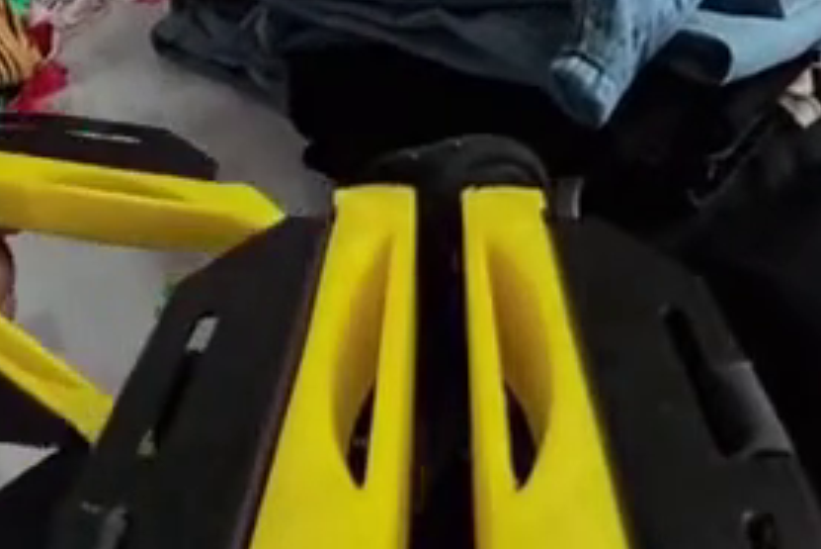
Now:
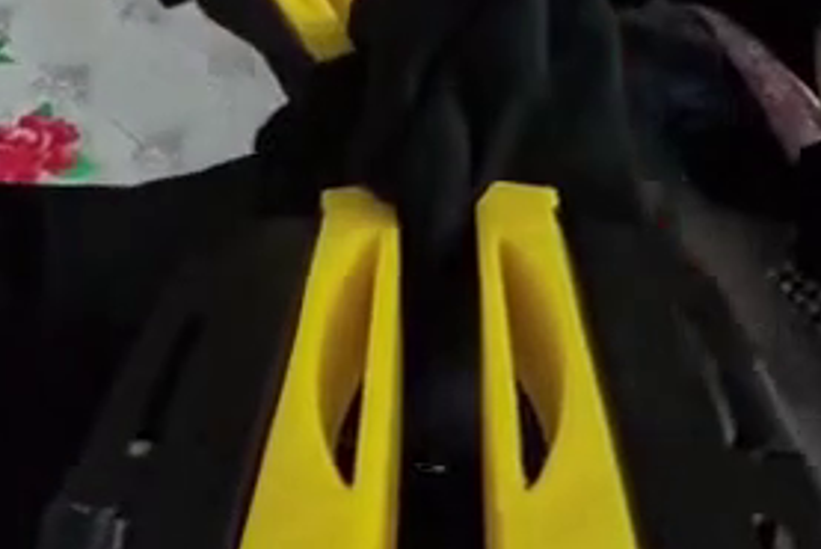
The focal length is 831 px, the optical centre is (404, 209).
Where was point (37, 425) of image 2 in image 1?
out of view
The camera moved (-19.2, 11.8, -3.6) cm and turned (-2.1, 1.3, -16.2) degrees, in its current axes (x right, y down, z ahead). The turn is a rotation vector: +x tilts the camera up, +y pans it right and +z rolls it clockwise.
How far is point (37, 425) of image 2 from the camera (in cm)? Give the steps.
In image 1: out of view, so can't triangulate
Estimated depth ≈ 44.3 cm
